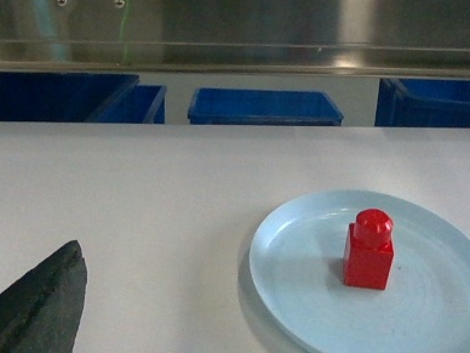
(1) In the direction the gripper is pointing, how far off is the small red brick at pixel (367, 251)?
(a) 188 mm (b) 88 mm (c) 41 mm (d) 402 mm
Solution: a
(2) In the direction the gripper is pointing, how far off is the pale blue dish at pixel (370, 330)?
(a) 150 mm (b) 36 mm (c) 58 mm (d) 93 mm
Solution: a
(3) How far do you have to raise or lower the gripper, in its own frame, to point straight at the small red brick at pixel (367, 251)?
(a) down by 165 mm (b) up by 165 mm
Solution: a
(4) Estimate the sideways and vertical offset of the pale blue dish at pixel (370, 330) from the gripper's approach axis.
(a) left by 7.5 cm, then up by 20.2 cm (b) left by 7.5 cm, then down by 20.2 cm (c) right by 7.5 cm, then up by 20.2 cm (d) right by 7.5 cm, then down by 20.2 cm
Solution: d
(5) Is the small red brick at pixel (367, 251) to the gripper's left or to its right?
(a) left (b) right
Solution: b
